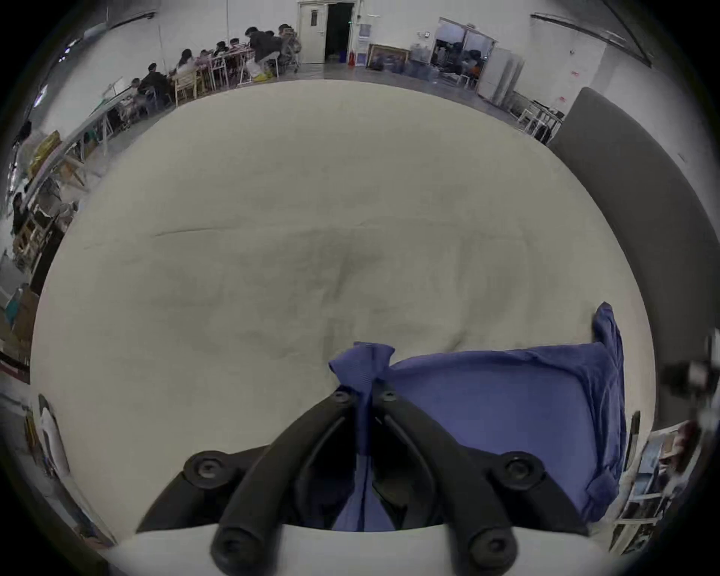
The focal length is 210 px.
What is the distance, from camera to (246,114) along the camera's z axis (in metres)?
0.372

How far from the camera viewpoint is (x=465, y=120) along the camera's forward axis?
0.499 meters

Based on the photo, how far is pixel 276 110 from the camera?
15.23 inches

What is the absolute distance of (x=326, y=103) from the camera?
41.8cm

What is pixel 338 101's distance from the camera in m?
0.433

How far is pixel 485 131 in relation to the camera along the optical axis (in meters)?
0.486

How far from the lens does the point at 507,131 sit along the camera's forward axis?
57.9 cm
